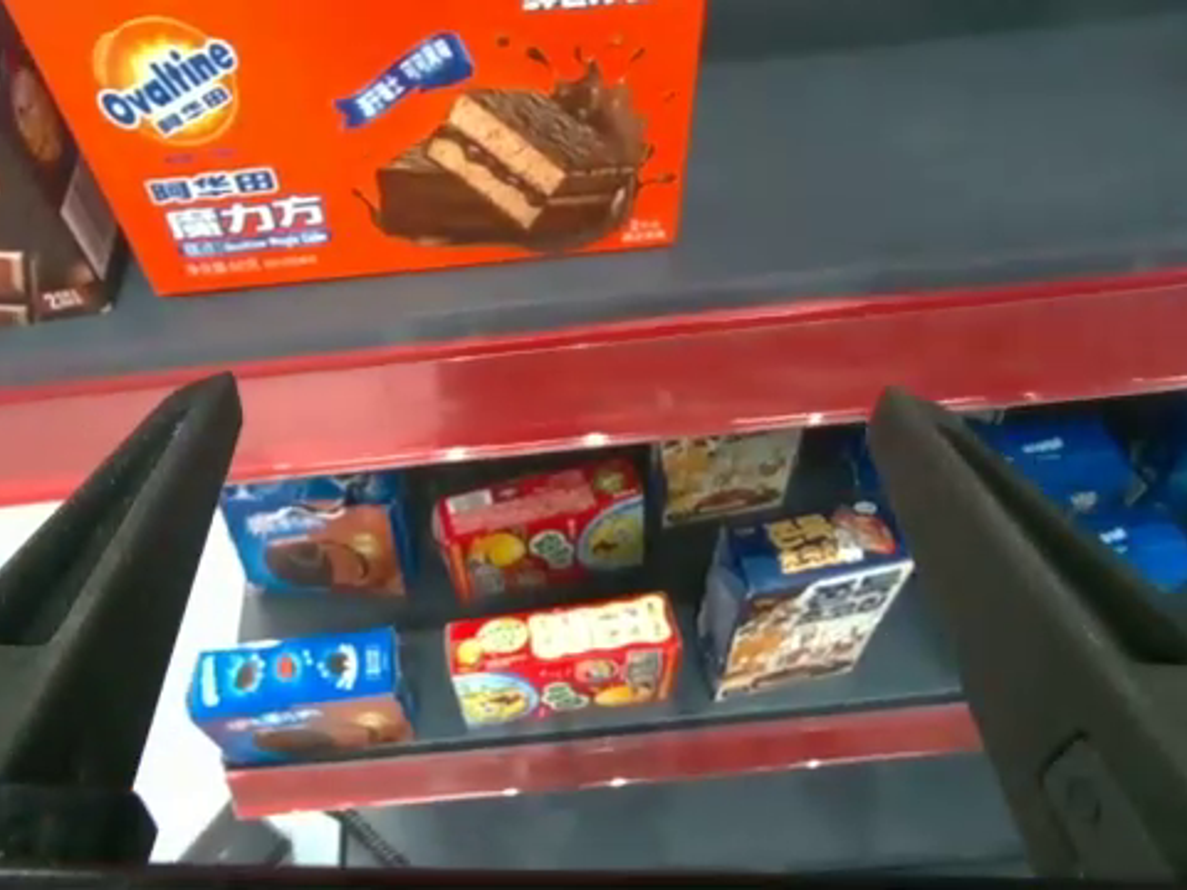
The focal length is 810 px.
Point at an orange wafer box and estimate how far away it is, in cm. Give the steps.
Position in the image: (391, 124)
Edge pixels: (82, 147), (686, 147)
Size in the image = 686 - 82 = 604 px
True size ~ 16.4 cm
Depth = focal length * true size / size in the image = 810 * 16.4 / 604 = 22.0 cm
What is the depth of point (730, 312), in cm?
23.7
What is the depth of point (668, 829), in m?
0.89
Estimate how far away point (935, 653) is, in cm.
53.9
